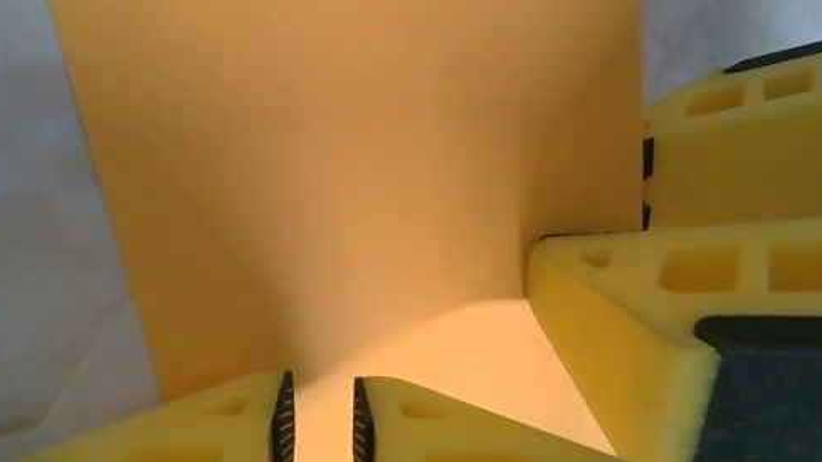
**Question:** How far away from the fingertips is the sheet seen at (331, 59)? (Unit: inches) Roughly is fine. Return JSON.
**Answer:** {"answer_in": 2}

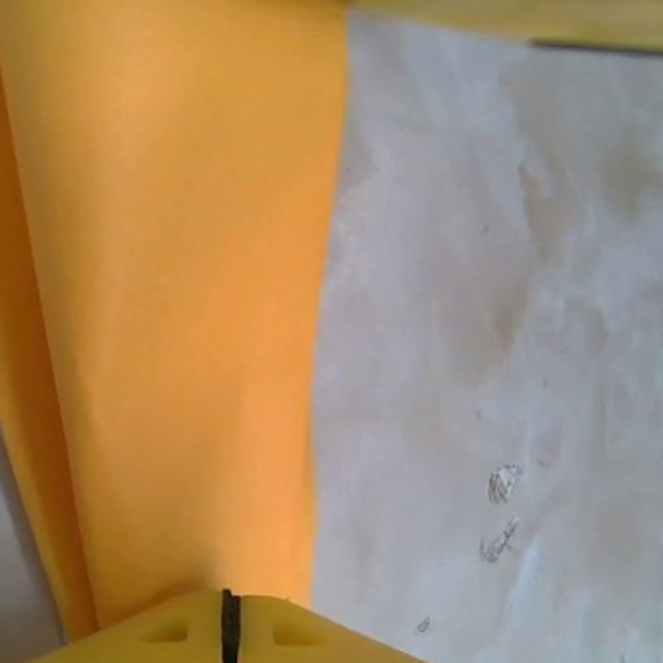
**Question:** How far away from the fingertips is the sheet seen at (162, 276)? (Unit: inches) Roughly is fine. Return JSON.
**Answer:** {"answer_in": 2}

